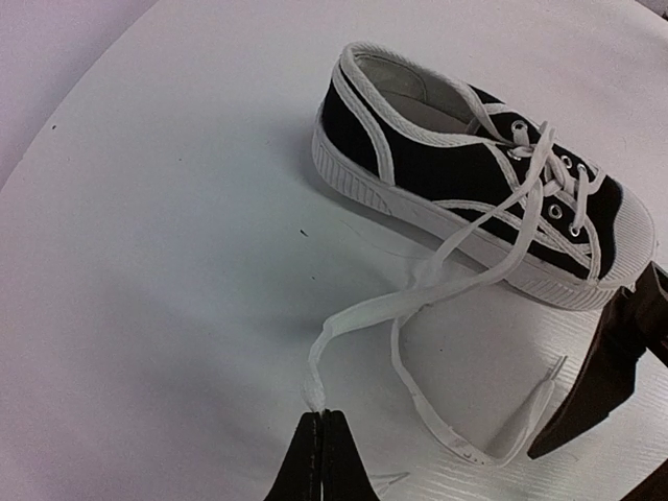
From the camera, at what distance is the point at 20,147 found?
29.1cm

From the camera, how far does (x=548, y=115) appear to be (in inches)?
9.64

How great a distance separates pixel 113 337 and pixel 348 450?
0.207 m

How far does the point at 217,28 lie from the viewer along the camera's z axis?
0.312m

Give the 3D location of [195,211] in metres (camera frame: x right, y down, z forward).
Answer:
(-0.090, -0.023, 0.238)

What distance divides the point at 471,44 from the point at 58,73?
0.446 metres

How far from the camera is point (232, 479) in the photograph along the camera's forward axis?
0.176m

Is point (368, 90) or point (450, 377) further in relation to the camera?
point (450, 377)

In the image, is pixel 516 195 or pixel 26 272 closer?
pixel 516 195

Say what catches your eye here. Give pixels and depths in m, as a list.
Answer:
- sneaker [458, 173]: 0.166 m

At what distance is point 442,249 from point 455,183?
49 mm

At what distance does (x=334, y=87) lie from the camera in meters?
0.173

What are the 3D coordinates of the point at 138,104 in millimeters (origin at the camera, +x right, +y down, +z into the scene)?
(-173, -130, 284)

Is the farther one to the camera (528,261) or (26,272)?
(26,272)

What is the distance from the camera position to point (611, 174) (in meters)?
0.222

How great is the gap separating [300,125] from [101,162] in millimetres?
178

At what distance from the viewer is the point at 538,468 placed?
16.1 centimetres

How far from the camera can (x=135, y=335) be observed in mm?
211
